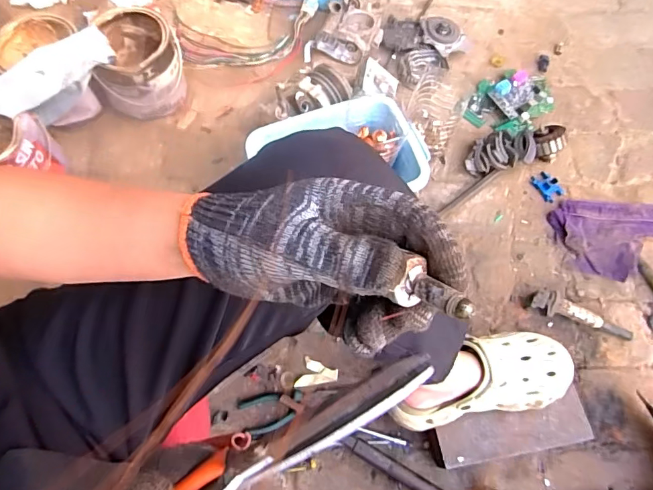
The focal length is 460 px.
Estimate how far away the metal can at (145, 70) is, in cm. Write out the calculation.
Edges: (140, 7), (140, 120)
Actual size ≈ 22.2 cm
Apparent size = 120 - 7 = 113 px
Depth = focal length * actual size / apparent size = 460 * 22.2 / 113 = 90.4 cm
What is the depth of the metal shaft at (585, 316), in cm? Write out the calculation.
Edges: (528, 301), (632, 333)
Actual size ≈ 18.1 cm
Apparent size = sqrt((632 - 528)^2 + (333 - 301)^2) = 109 px
Depth = focal length * actual size / apparent size = 460 * 18.1 / 109 = 76.4 cm
